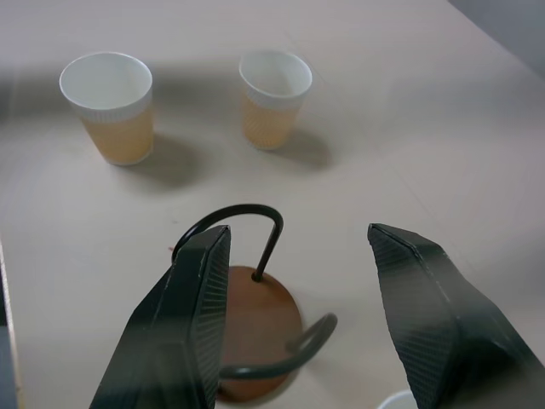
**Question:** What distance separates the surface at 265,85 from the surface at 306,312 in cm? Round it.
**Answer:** 23 cm

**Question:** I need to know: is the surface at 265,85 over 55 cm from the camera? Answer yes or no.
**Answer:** no

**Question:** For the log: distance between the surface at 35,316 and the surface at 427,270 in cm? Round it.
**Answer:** 29 cm

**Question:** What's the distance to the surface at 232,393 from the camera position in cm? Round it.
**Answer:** 24 cm

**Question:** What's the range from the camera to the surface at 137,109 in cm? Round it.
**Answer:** 28 cm

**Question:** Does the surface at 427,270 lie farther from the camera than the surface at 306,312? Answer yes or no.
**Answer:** no

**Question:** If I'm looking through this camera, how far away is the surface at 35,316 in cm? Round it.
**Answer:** 26 cm

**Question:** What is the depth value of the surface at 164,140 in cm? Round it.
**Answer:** 36 cm

